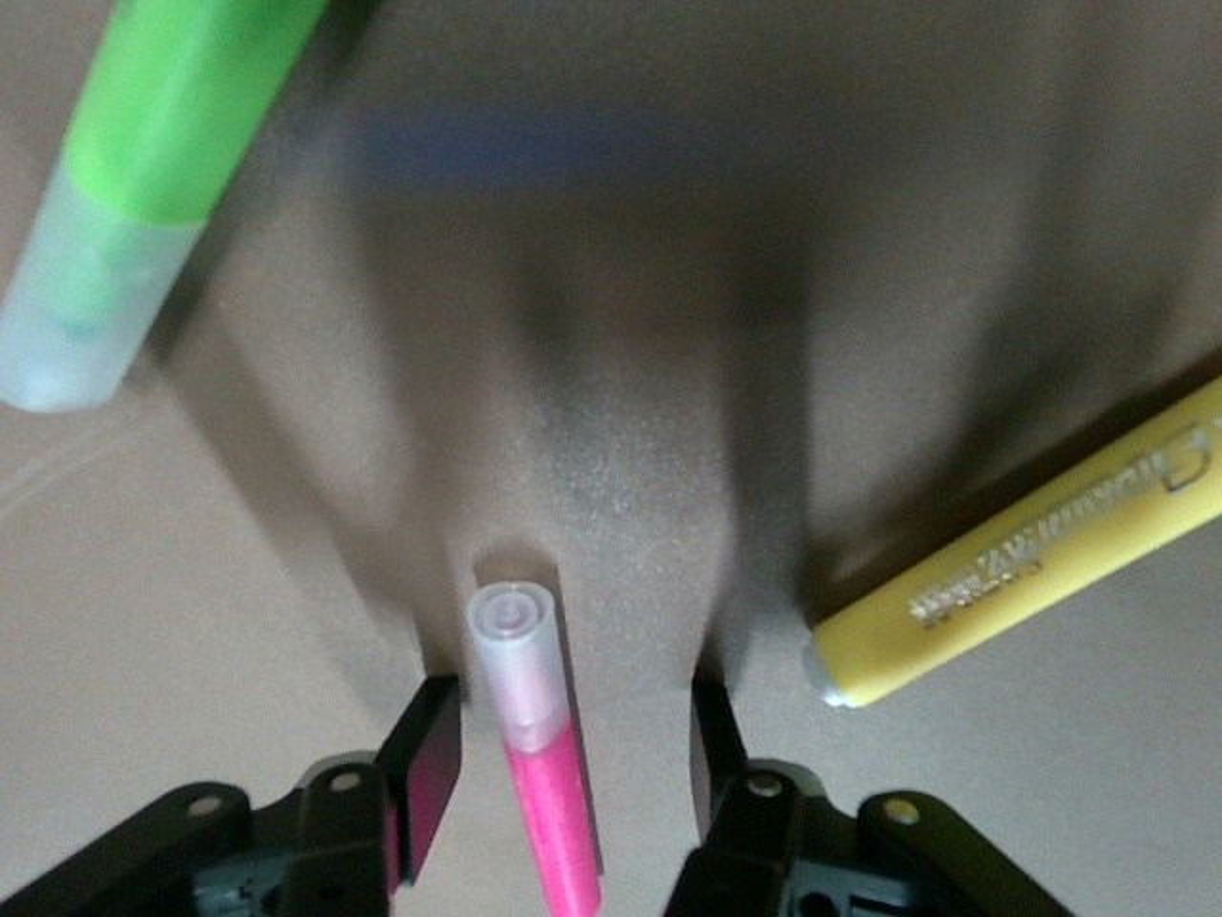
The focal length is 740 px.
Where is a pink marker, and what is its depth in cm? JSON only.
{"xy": [510, 616], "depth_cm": 13.2}
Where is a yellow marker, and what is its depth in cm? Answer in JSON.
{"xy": [1148, 488], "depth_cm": 10.3}
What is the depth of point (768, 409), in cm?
11.0
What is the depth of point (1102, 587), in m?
0.131
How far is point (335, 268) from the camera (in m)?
0.099
